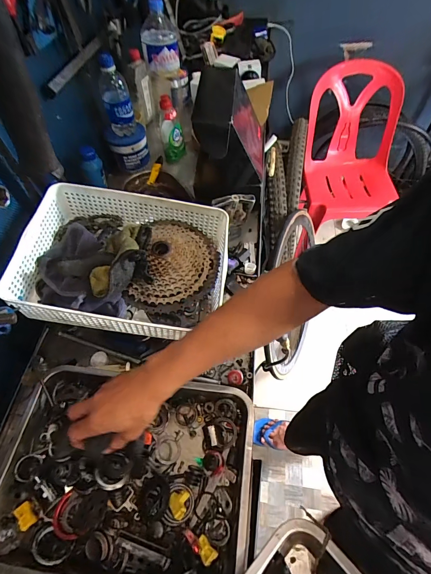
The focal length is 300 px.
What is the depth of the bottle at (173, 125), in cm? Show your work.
Edges: (163, 94), (177, 162)
Physical size ≈ 18.9 cm
Apparent size = sqrt((177 - 163)^2 + (162 - 94)^2) = 69 px
Distance = focal length * physical size / apparent size = 300 * 18.9 / 69 = 82.2 cm
